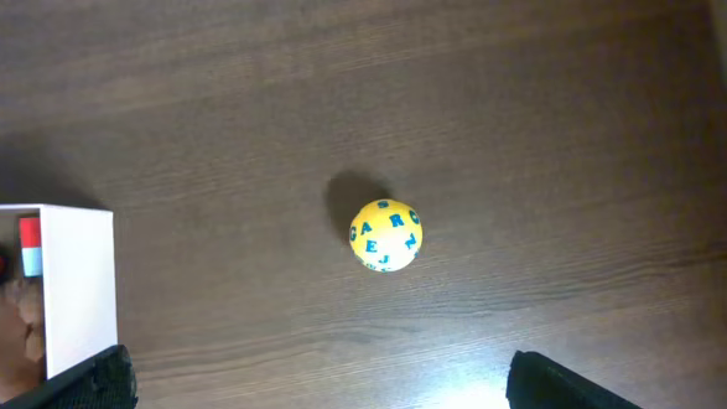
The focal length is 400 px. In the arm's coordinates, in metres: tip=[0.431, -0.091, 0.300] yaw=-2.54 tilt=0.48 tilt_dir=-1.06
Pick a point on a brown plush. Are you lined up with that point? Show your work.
Brown plush: pixel (4, 338)
Spot straight below the gripper: (312, 273)
Gap right in the picture ≈ -0.251 m
Gap up in the picture ≈ -0.050 m
Picture right, in the arm's axes = (cos(yaw), sin(yaw)) = (cos(-2.54), sin(-2.54)) = (-0.824, -0.566)
Picture up, in the arm's axes = (-sin(yaw), cos(yaw)) = (0.566, -0.824)
Move = gap right × picture right + gap up × picture up = -0.251 × (-0.824, -0.566) + (-0.050) × (0.566, -0.824) = (0.179, 0.183) m
Target = tip + move = (0.431, -0.091) + (0.179, 0.183) = (0.610, 0.092) m
Length of the move = √(0.179² + 0.183²) = 0.256 m
Lined up (within 0.02 m)? 0.256 ≥ 0.02, so no
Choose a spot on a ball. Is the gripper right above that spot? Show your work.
Ball: pixel (387, 234)
Spot straight below the gripper: (312, 273)
Gap right in the picture ≈ 0.061 m
Gap up in the picture ≈ 0.038 m
Picture right, in the arm's axes = (cos(yaw), sin(yaw)) = (cos(-2.54), sin(-2.54)) = (-0.824, -0.566)
Picture up, in the arm's axes = (-sin(yaw), cos(yaw)) = (0.566, -0.824)
Move = gap right × picture right + gap up × picture up = 0.061 × (-0.824, -0.566) + 0.038 × (0.566, -0.824) = (-0.029, -0.066) m
Target = tip + move = (0.431, -0.091) + (-0.029, -0.066) = (0.402, -0.157) m
Length of the move = √((-0.029)² + (-0.066)²) = 0.072 m
Lined up (within 0.02 m)? 0.072 ≥ 0.02, so no
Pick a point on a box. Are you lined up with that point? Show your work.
Box: pixel (78, 279)
Spot straight below the gripper: (312, 273)
Gap right in the picture ≈ -0.196 m
Gap up in the picture ≈ -0.001 m
Picture right, in the arm's axes = (cos(yaw), sin(yaw)) = (cos(-2.54), sin(-2.54)) = (-0.824, -0.566)
Picture up, in the arm's axes = (-sin(yaw), cos(yaw)) = (0.566, -0.824)
Move = gap right × picture right + gap up × picture up = -0.196 × (-0.824, -0.566) + (-0.001) × (0.566, -0.824) = (0.161, 0.112) m
Target = tip + move = (0.431, -0.091) + (0.161, 0.112) = (0.592, 0.021) m
Length of the move = √(0.161² + 0.112²) = 0.196 m
Lined up (within 0.02 m)? 0.196 ≥ 0.02, so no
